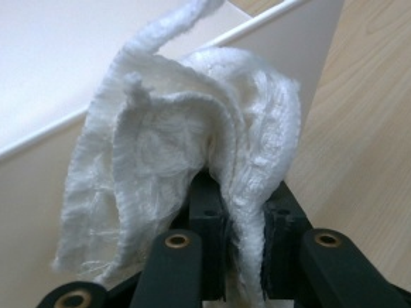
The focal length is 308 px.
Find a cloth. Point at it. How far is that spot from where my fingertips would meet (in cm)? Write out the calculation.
Where the fingertips would meet: at (235, 190), depth ≈ 11.4 cm
Cloth: at (192, 162), depth ≈ 9.2 cm
Ahead = object depth − fingertip depth = 9.2 − 11.4 = -2.2 cm
Right of the fingertips ≈ -1.5 cm
Down from the fingertips ≈ -0.9 cm
Total distance = √(ahead² + right² + down²) = √((-2.2)² + (-1.5)² + (-0.9)²) = 2.8 cm
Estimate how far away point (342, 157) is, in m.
0.232
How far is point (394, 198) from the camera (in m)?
0.210
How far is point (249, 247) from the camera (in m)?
0.082
